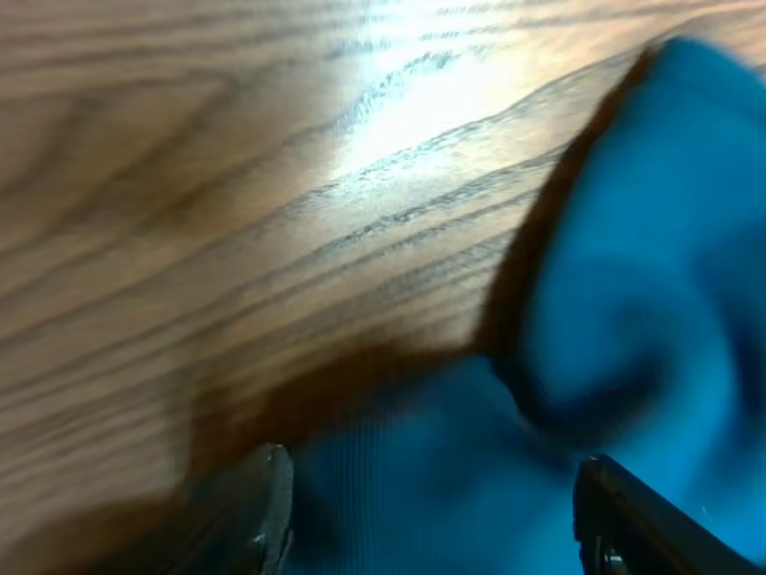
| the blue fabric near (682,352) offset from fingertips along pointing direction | 5.7 cm |
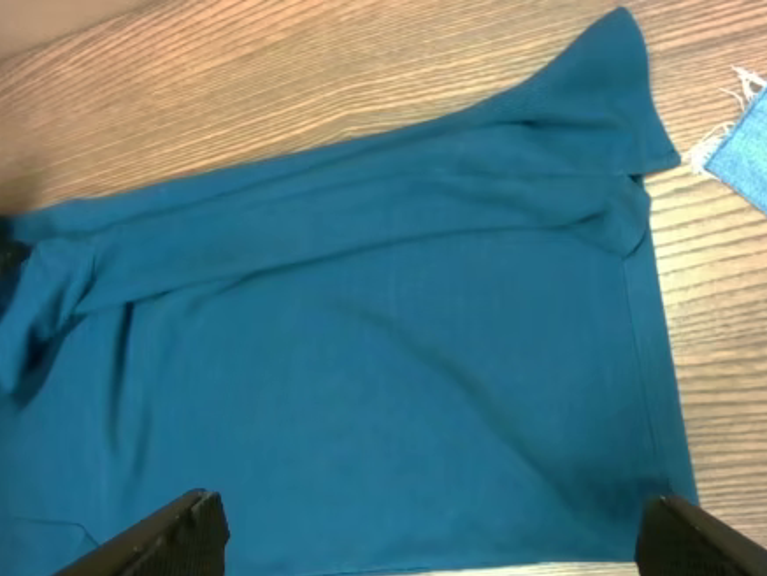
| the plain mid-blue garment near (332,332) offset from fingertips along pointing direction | 32.8 cm |
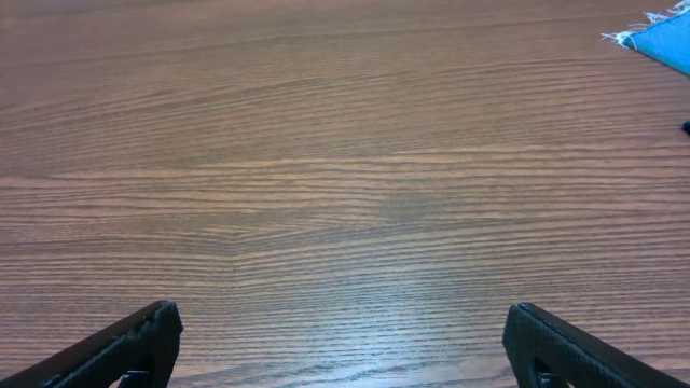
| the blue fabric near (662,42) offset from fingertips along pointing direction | 31.0 cm |
